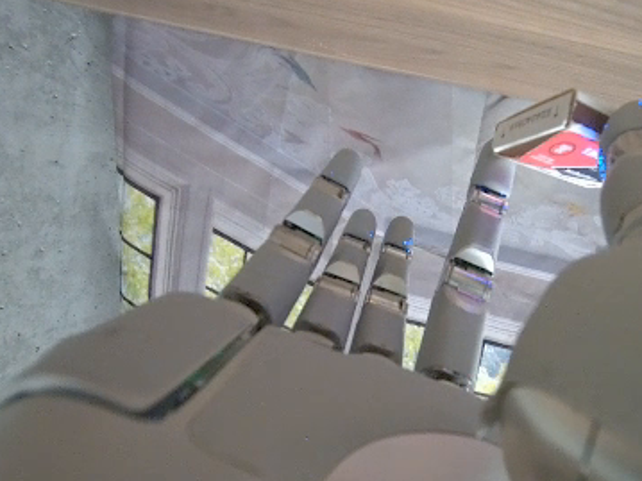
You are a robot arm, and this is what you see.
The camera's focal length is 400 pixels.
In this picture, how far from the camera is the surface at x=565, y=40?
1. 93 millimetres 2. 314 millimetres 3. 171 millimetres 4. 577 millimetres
2

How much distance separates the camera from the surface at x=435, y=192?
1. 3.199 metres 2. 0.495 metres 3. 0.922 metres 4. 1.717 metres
2

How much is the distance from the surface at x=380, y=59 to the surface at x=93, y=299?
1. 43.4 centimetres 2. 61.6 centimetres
2

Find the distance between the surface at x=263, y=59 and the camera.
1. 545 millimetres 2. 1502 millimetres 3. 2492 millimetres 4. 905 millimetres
1

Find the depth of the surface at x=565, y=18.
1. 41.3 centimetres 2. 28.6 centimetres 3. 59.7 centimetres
2

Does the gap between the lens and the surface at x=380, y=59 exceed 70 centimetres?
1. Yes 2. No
2

